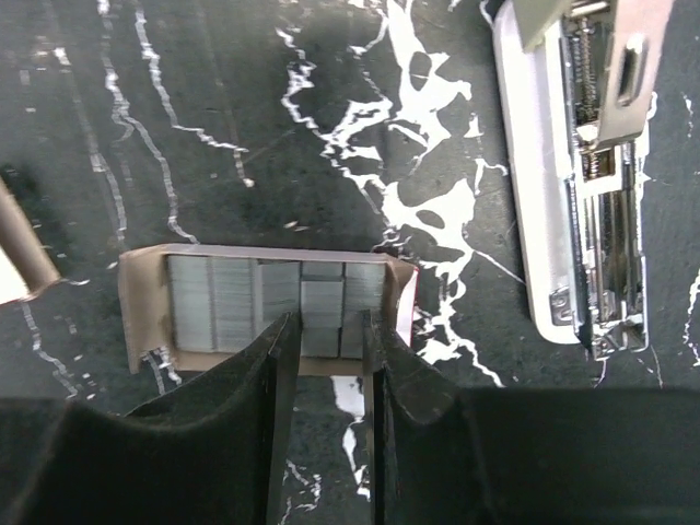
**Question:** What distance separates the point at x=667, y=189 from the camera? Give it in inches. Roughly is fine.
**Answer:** 6 inches

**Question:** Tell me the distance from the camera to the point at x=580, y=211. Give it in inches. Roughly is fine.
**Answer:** 5 inches

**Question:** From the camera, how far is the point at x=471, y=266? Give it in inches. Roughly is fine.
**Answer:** 6 inches

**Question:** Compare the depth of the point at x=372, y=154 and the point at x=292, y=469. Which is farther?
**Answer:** the point at x=292, y=469

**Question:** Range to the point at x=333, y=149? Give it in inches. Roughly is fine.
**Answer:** 5 inches

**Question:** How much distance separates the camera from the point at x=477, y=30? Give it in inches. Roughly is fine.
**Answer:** 5 inches

